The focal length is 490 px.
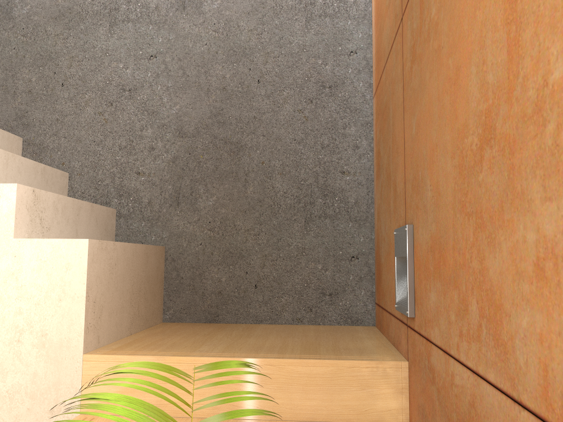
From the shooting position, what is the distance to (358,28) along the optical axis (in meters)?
2.40

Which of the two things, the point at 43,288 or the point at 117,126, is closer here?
the point at 43,288

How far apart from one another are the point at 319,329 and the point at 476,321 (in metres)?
1.32

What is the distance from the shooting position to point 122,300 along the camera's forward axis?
1831mm

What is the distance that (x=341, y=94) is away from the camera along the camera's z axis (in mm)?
2367

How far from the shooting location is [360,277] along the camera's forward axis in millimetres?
2271

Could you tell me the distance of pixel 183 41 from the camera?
245 cm

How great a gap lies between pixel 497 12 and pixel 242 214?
171cm

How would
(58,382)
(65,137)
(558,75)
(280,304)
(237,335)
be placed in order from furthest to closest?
(65,137) → (280,304) → (237,335) → (58,382) → (558,75)

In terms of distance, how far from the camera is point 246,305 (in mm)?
2296

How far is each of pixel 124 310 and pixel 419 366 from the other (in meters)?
1.11

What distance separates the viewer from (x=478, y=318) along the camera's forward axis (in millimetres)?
833

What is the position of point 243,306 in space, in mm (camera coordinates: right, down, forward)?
(-180, 449, 2296)

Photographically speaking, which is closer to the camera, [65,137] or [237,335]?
[237,335]

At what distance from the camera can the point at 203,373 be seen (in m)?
1.49

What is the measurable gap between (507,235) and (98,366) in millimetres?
1285

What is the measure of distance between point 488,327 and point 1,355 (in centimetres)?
146

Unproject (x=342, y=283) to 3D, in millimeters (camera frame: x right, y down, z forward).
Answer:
(284, 337, 2276)

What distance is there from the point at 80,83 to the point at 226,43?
0.77 m

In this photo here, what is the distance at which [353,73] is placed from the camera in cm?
237

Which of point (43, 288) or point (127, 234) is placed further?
point (127, 234)

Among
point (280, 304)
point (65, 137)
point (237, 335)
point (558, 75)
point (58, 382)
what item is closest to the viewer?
point (558, 75)

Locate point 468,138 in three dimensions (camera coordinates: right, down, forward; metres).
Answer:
(0.34, -0.13, 0.89)
